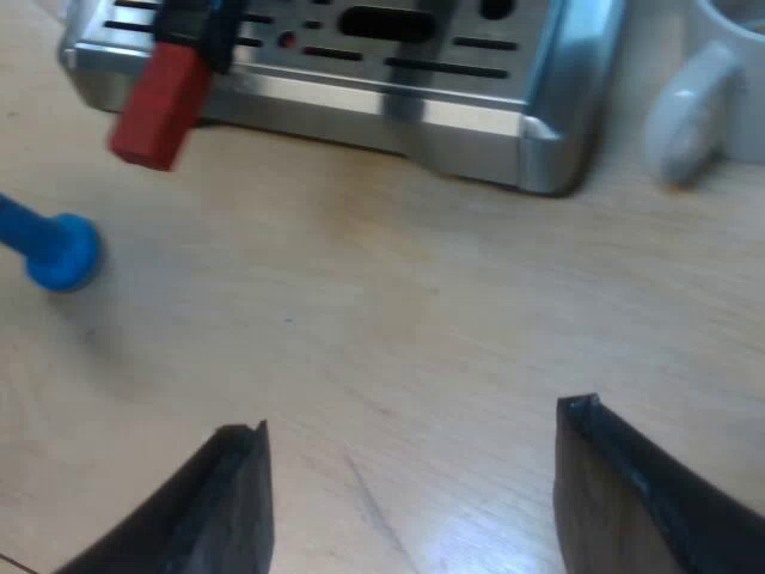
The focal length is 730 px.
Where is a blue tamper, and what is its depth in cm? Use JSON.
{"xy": [54, 245], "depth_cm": 44.0}
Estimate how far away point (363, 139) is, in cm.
39.9
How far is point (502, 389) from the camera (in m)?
0.365
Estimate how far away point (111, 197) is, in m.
0.472
